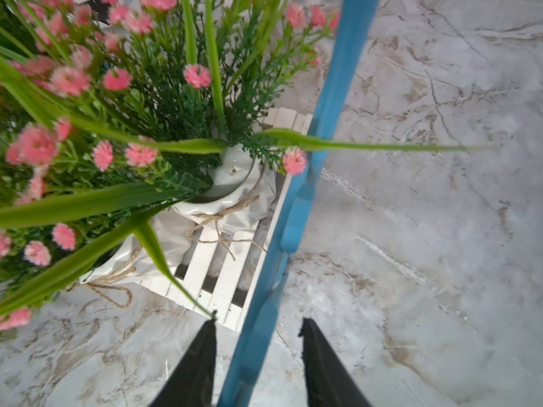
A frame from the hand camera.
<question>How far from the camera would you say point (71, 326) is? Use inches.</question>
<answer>About 9.2 in.</answer>
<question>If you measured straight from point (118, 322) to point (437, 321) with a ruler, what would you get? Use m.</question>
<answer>I'd say 0.307 m.</answer>
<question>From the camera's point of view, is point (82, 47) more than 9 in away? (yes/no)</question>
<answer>No.</answer>
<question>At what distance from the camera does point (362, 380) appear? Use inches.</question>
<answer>I'd say 8.0 in.</answer>
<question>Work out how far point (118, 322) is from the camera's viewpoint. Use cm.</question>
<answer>Roughly 23.1 cm.</answer>
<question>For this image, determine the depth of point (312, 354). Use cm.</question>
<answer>Maybe 7.6 cm.</answer>
